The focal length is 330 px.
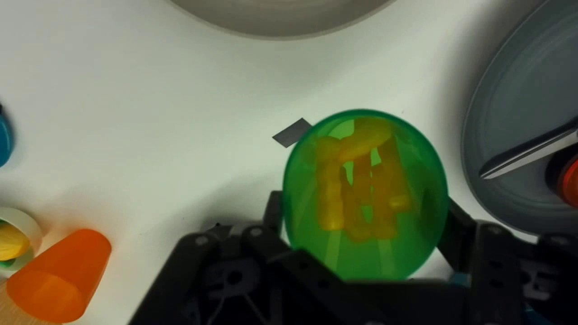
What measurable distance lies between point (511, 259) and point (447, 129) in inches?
9.62

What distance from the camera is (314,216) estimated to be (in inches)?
6.39

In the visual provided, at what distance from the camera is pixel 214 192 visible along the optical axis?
361 millimetres

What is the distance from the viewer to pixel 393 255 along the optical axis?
0.515 ft

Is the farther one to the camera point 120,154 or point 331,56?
point 120,154

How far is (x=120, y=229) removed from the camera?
1.277 feet

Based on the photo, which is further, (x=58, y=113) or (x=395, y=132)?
(x=58, y=113)

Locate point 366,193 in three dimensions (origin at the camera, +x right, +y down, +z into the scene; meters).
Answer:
(0.038, 0.015, 0.166)

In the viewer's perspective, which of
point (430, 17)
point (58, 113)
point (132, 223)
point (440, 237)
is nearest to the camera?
point (440, 237)

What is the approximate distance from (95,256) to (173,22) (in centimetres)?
26.5

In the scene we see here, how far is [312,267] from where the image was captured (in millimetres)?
93

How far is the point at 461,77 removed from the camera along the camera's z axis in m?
0.292

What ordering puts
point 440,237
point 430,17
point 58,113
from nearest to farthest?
point 440,237 → point 430,17 → point 58,113

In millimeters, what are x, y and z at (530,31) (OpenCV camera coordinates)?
(191, -105, 264)

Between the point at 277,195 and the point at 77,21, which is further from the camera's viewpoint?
the point at 77,21

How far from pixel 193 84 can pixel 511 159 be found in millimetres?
299

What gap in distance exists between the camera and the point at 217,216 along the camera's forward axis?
375mm

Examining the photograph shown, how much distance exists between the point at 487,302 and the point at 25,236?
42.8 cm

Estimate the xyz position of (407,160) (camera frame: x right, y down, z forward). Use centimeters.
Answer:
(5.7, -0.1, 16.1)

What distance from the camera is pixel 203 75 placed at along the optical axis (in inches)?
11.84

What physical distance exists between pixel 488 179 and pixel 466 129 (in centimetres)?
6.1

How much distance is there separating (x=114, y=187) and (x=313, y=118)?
0.755 ft

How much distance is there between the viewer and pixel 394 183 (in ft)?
0.534
